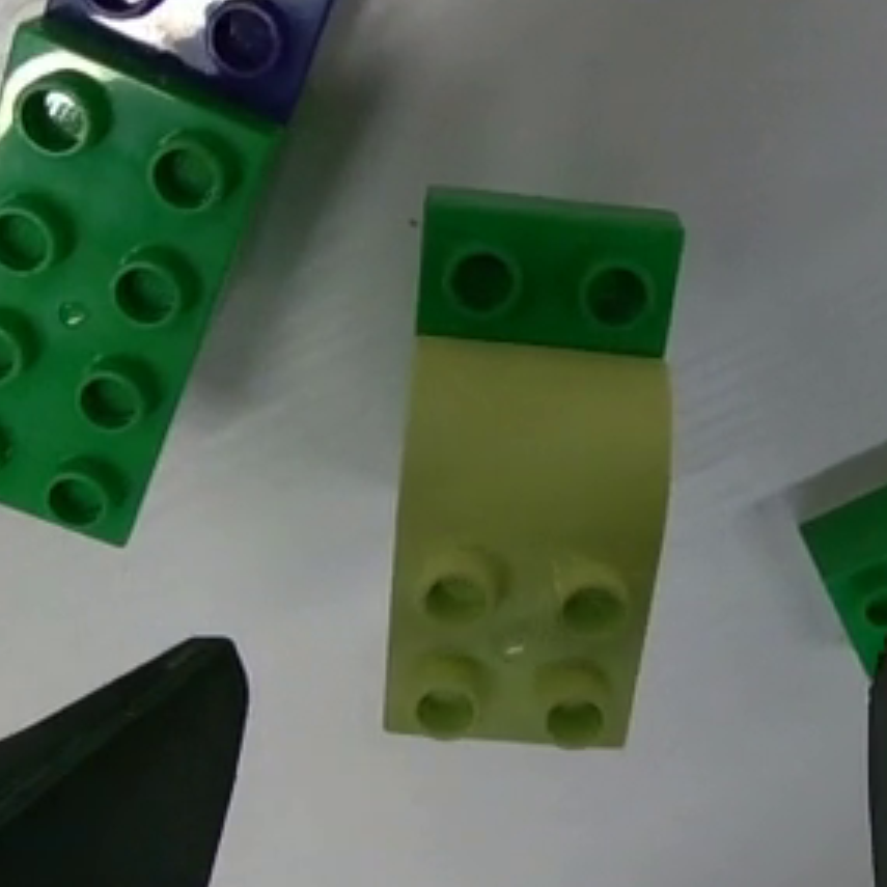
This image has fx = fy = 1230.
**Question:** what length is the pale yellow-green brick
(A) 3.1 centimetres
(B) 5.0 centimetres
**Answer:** B

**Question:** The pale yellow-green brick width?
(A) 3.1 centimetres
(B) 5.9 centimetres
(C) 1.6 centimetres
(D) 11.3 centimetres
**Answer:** A

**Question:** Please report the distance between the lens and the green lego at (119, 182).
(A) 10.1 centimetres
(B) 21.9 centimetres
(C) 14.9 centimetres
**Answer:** C

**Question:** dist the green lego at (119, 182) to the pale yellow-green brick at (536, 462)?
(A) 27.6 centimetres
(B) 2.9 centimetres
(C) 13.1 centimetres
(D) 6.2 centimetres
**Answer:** D

